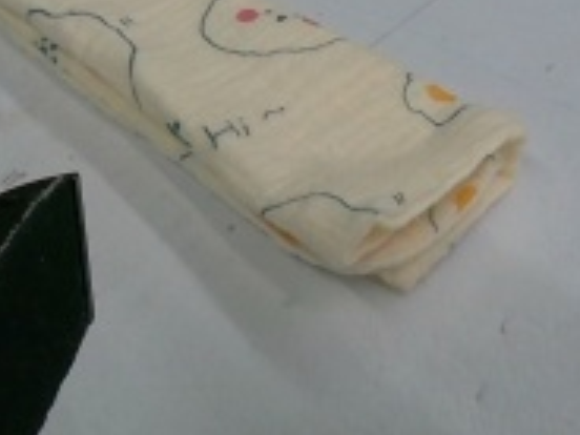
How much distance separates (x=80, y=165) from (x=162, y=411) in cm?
9.5

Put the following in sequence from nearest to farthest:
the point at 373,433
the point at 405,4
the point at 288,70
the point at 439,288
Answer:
the point at 373,433 < the point at 439,288 < the point at 288,70 < the point at 405,4

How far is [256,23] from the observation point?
227mm

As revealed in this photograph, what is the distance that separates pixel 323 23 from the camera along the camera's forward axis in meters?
0.257

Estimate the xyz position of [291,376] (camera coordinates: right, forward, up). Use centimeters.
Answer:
(0.0, 17.5, -4.0)

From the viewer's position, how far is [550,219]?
0.192 m

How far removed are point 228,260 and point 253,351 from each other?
0.030 m

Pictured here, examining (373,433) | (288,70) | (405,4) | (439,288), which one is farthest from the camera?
(405,4)

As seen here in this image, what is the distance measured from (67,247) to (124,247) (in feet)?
0.373

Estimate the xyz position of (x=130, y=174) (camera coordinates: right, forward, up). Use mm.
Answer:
(-52, 224, 14)

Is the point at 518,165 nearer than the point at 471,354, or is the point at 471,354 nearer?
the point at 471,354

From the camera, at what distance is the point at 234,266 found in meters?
0.197

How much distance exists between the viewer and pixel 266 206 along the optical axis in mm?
176

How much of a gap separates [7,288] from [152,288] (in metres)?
0.119

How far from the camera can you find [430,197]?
173mm

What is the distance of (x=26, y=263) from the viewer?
0.272ft

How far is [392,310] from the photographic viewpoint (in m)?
0.182

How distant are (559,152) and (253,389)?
11.4 cm

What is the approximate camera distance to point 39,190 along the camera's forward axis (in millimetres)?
91

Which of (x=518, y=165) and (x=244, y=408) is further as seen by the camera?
(x=518, y=165)

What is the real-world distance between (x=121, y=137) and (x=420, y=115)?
0.103 metres

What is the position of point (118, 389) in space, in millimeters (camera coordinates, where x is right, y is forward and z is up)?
(-45, 179, -45)
